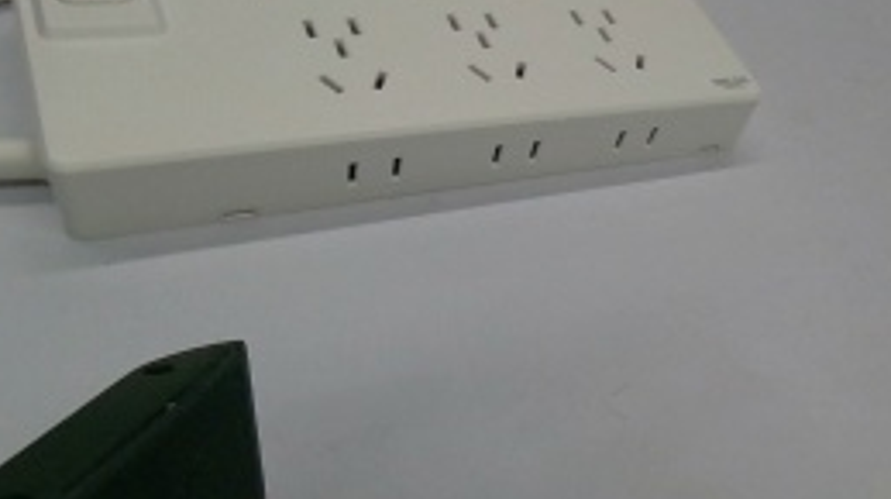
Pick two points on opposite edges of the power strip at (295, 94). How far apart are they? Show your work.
Actual size: about 20.6 cm
Edge pixels: (36, 94), (755, 94)
Size in pixels = 755 - 36 = 719 px
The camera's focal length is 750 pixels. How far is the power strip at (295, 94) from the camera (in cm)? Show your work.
Distance from the camera = focal length * actual size / size in pixels = 750 * 20.6 / 719 = 21.5 cm
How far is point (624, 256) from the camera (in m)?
0.23
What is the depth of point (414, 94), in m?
0.21
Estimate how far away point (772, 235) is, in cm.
25.3
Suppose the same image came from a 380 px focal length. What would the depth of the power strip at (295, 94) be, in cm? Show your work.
Distance from the camera = focal length * actual size / size in pixels = 380 * 20.6 / 719 = 10.9 cm
